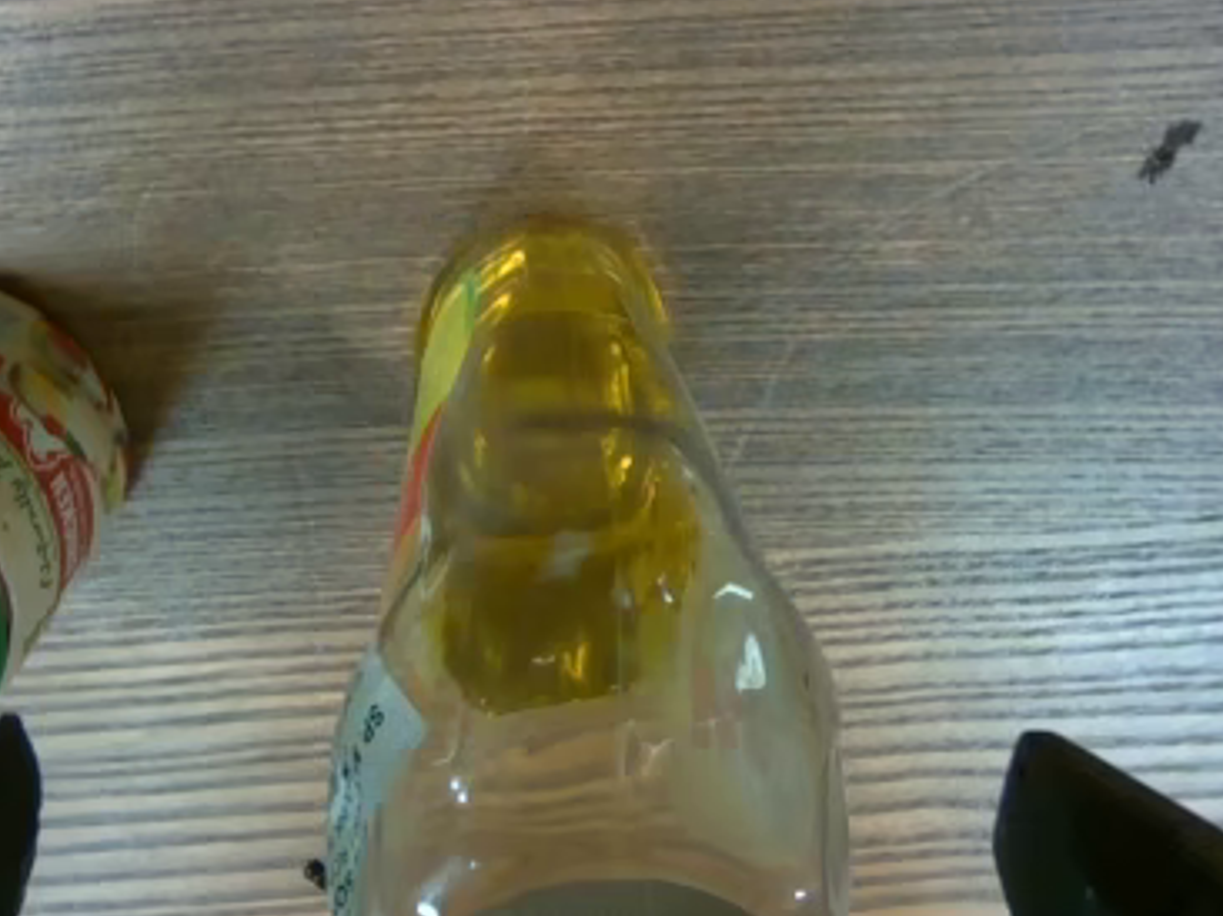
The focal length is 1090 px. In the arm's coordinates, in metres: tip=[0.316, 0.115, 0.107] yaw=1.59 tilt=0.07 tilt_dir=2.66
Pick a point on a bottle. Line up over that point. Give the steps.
Bottle: at (583, 793)
Where the gripper would land: (498, 345)
Error right in the image ~ 0.004 m
Error up in the image ~ 0.012 m, ignoring height (the point only appears below the landing spot because of the viewpoint)
Image right, in the arm's axes = (cos(yaw), sin(yaw)) = (cos(1.59), sin(1.59)) = (-0.019, 1.000)
Image up, in the arm's axes = (-sin(yaw), cos(yaw)) = (-1.000, -0.019)
Move = error right * image right + error up * image up = 0.004 * (-0.019, 1.000) + 0.012 * (-1.000, -0.019) = (-0.012, 0.004) m
New position = tip + move = (0.316, 0.115) + (-0.012, 0.004) = (0.304, 0.119) m
Distance to move = sqrt((-0.012)**2 + 0.004**2) = 0.013 m
Already lined up (within 0.02 m)? 0.013 < 0.02, so yes
